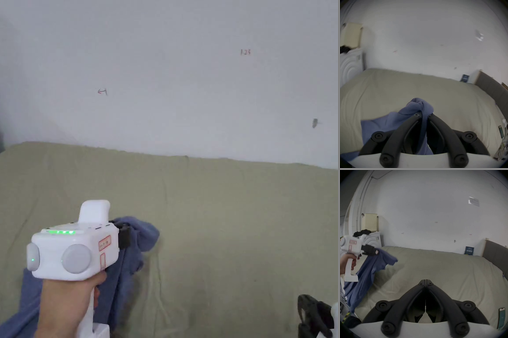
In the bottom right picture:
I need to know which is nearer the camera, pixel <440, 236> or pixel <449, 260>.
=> Pixel <449, 260>
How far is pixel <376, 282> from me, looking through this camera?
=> Around 34 centimetres
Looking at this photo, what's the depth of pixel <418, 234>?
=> Around 110 centimetres
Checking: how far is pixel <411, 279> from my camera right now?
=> Around 42 centimetres
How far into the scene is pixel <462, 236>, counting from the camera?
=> Around 90 centimetres
